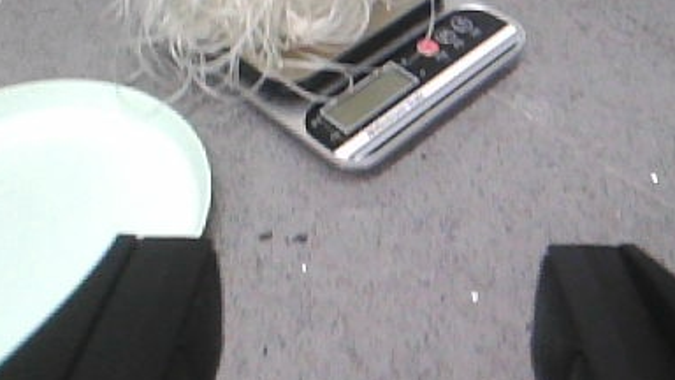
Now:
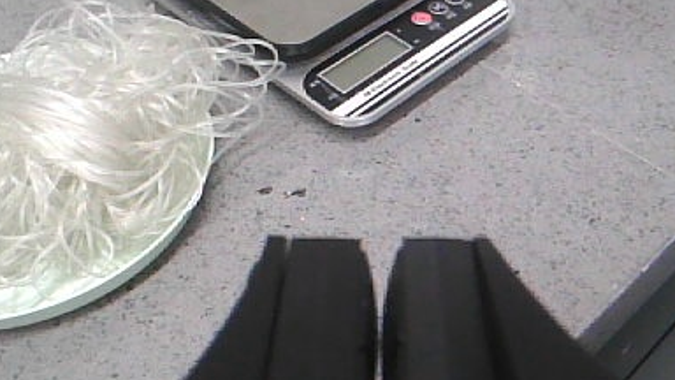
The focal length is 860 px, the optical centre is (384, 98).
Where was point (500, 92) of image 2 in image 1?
[509, 125]
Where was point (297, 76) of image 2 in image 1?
[298, 113]
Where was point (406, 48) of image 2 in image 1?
[412, 81]
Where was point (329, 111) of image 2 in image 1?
[332, 152]
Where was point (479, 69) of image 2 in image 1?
[487, 99]
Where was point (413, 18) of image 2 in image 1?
[419, 47]
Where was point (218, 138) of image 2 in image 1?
[215, 177]
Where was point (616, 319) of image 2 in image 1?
hidden
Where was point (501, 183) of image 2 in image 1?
[512, 228]
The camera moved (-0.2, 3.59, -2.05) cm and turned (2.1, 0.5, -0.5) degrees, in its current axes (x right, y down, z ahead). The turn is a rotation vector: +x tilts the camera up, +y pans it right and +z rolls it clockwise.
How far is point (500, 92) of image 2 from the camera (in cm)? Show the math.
In image 1: (509, 125)
Lens distortion: small
With the camera's turn undone = (509, 125) rotated by (-2.1, -0.5, 0.5) degrees = (501, 158)
Shift in y = 158 - 92 = 66 px
Pixels from centre = 158 - 98 = 60 px
Depth = (focal length * move down - pixels from centre * move ahead) / shift = (860 * 3.59 - 60 * (-2.05)) / 66 = (3087.4 - (-123)) / 66 = 3210.4 / 66 = 48.6 cm
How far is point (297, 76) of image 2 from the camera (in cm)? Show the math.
In image 1: (298, 113)
Lens distortion: small
With the camera's turn undone = (298, 113) rotated by (-2.1, -0.5, 0.5) degrees = (290, 144)
Shift in y = 144 - 76 = 68 px
Pixels from centre = 144 - 98 = 46 px
Depth = (focal length * move down - pixels from centre * move ahead) / shift = (860 * 3.59 - 46 * (-2.05)) / 68 = (3087.4 - (-94.3)) / 68 = 3181.7 / 68 = 46.8 cm
